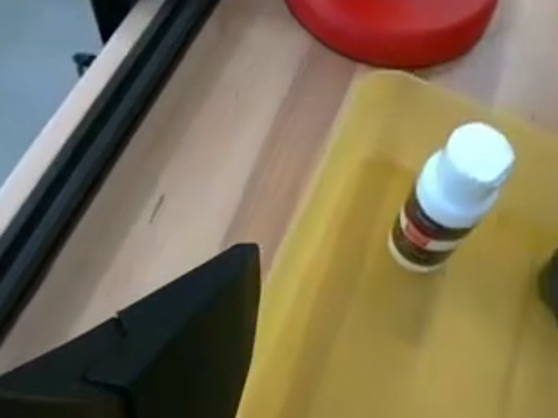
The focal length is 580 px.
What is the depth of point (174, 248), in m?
0.292
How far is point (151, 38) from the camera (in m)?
0.325
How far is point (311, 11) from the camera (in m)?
0.354
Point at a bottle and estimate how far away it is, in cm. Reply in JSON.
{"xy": [467, 169], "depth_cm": 22.1}
